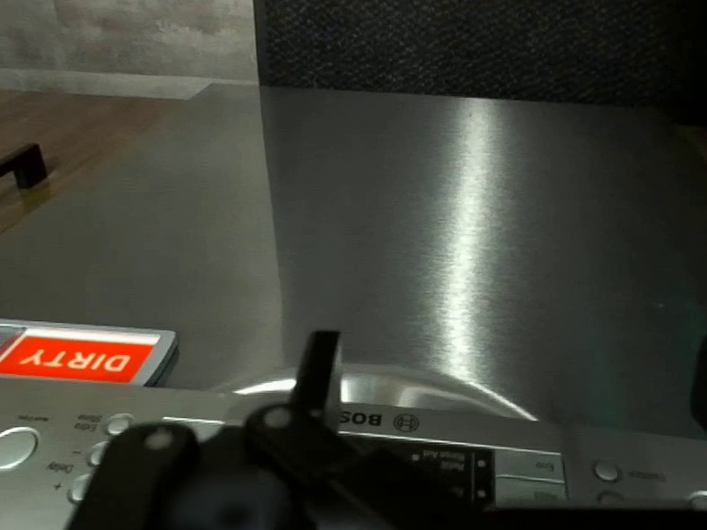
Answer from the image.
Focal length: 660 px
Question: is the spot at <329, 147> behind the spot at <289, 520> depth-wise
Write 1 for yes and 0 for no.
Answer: 1

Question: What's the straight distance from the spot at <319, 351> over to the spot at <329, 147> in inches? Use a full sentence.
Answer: Measured point to point, the spot at <319, 351> and the spot at <329, 147> are 22.8 in apart.

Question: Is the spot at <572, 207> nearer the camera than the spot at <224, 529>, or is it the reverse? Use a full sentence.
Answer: Weighing the spot at <572, 207> against the spot at <224, 529> for camera distance, the nearer is the spot at <224, 529>.

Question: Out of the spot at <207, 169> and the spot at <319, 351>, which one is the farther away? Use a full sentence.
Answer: In this photo, of the spot at <207, 169> and the spot at <319, 351>, the more distant one is the spot at <207, 169>.

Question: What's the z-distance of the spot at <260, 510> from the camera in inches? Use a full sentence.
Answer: Judging by eye, the spot at <260, 510> is 4.5 in from the camera.

